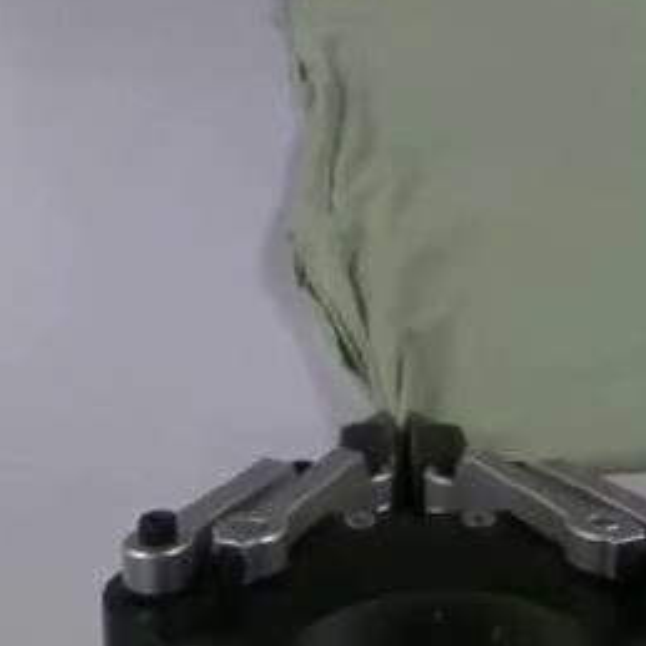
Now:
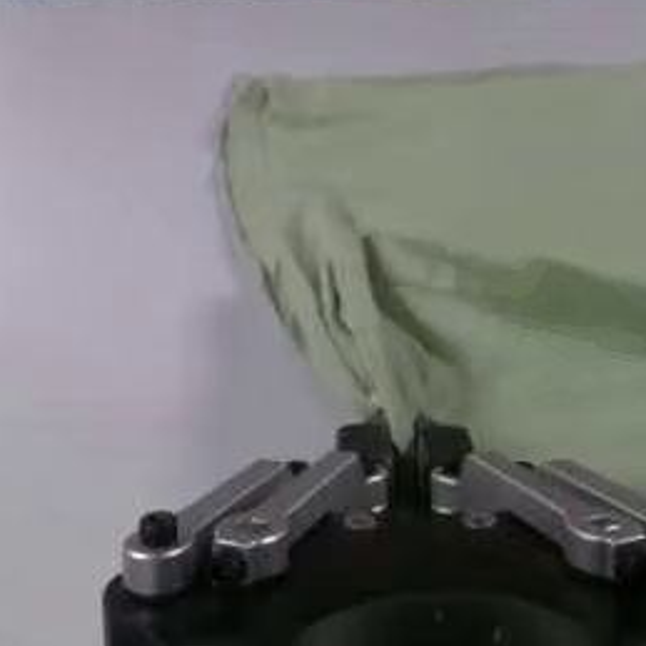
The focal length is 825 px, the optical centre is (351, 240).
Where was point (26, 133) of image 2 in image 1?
[8, 102]
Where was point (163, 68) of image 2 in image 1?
[159, 36]
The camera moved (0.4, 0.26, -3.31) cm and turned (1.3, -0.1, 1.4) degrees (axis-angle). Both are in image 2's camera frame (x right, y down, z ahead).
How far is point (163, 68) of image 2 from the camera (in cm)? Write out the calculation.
In image 1: (159, 36)
Lens distortion: small
Corrected for the turn = (159, 36) rotated by (-1.3, 0.1, -1.4) degrees = (157, 61)
Shift in y = 61 - 68 = -7 px, too small to triangulate
Estimated depth: about 50.9 cm
